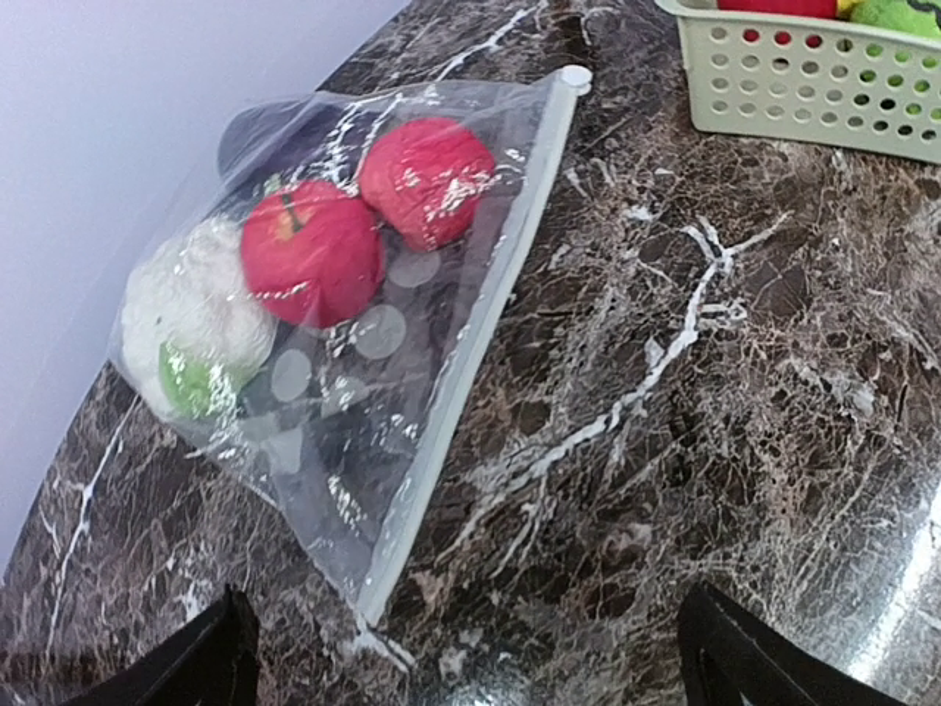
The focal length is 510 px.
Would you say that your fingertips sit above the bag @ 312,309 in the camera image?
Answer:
no
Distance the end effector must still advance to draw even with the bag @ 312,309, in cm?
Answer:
approximately 15.8 cm
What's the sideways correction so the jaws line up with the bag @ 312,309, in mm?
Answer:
left: 73 mm
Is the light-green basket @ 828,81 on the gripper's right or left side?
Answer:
right
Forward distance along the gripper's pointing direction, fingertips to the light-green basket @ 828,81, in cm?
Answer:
approximately 14.2 cm
